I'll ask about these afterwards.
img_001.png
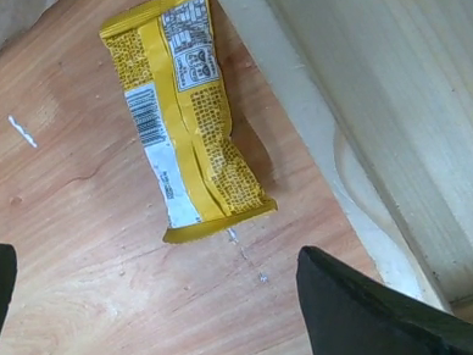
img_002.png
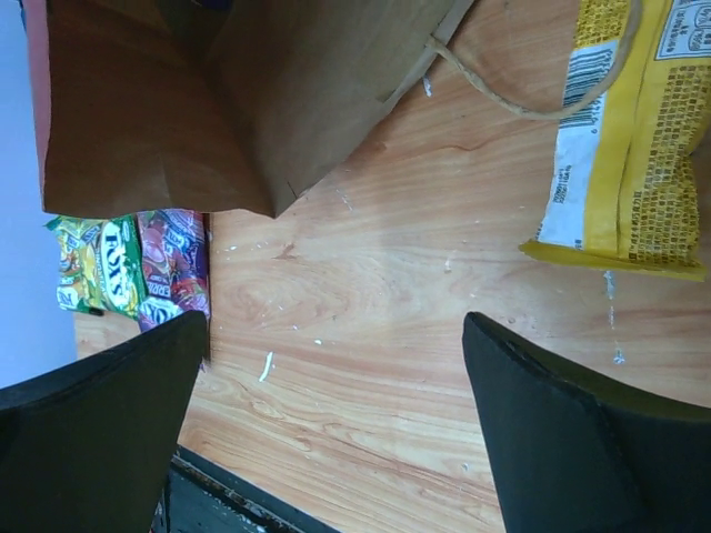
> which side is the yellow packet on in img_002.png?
Right.
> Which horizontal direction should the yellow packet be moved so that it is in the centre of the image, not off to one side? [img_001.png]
Right.
